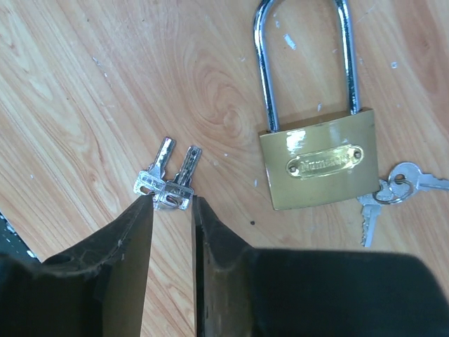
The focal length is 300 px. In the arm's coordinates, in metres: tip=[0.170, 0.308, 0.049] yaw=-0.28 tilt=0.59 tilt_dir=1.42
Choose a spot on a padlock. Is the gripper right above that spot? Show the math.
Padlock: at (320, 156)
Where the gripper would land: (176, 179)
Error right in the picture ≈ 0.076 m
Error up in the picture ≈ 0.020 m
Picture right, in the arm's axes = (cos(yaw), sin(yaw)) = (cos(-0.28), sin(-0.28)) = (0.961, -0.276)
Picture up, in the arm's axes = (-sin(yaw), cos(yaw)) = (0.276, 0.961)
Move = error right × picture right + error up × picture up = 0.076 × (0.961, -0.276) + 0.020 × (0.276, 0.961) = (0.079, -0.002) m
Target = tip + move = (0.170, 0.308) + (0.079, -0.002) = (0.249, 0.306) m
Length of the move = √(0.079² + (-0.002)²) = 0.079 m
Lined up (within 0.02 m)? 0.079 ≥ 0.02, so no
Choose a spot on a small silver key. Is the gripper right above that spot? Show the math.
Small silver key: at (425, 182)
Where the gripper would land: (176, 179)
Error right in the picture ≈ 0.140 m
Error up in the picture ≈ 0.002 m
Picture right, in the arm's axes = (cos(yaw), sin(yaw)) = (cos(-0.28), sin(-0.28)) = (0.961, -0.276)
Picture up, in the arm's axes = (-sin(yaw), cos(yaw)) = (0.276, 0.961)
Move = error right × picture right + error up × picture up = 0.140 × (0.961, -0.276) + 0.002 × (0.276, 0.961) = (0.135, -0.037) m
Target = tip + move = (0.170, 0.308) + (0.135, -0.037) = (0.305, 0.271) m
Length of the move = √(0.135² + (-0.037)²) = 0.140 m
Lined up (within 0.02 m)? 0.140 ≥ 0.02, so no
